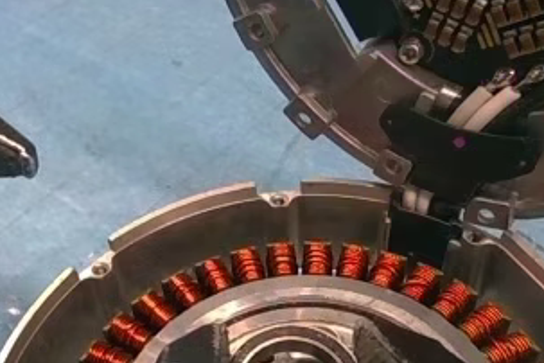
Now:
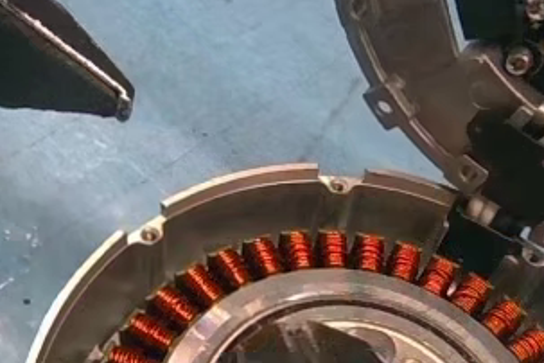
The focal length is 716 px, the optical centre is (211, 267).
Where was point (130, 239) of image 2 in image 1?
[81, 276]
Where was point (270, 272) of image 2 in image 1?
[220, 288]
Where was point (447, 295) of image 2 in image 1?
[397, 286]
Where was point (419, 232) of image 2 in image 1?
[366, 233]
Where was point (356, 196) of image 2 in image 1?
[299, 208]
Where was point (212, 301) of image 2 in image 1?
[165, 322]
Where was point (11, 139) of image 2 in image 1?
out of view
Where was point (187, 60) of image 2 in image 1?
[147, 124]
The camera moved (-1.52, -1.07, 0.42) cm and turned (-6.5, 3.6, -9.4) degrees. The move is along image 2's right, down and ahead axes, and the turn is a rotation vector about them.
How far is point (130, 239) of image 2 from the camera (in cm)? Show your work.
In image 1: (81, 276)
Lens distortion: small
Without the rotation = (81, 276) rotated by (6.5, -3.6, 9.4) degrees = (40, 169)
Parallax in x = 40 - 130 = -90 px
Pixels from centre = 40 - 211 = -171 px
Depth = (focal length · move right - pixels from centre · move ahead) / parallax = (716 · (-1.52) - (-171) · 0.42) / (-90) = (-1088.32 - (-71.82)) / (-90) = -1016.5 / (-90) = 11.3 cm
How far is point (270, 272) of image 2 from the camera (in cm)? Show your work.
In image 1: (220, 288)
Lens distortion: small
Without the rotation = (220, 288) rotated by (6.5, -3.6, 9.4) degrees = (178, 204)
Parallax in x = 178 - 270 = -92 px
Pixels from centre = 178 - 211 = -33 px
Depth = (focal length · move right - pixels from centre · move ahead) / parallax = (716 · (-1.52) - (-33) · 0.42) / (-92) = (-1088.32 - (-13.86)) / (-92) = -1074.46 / (-92) = 11.7 cm
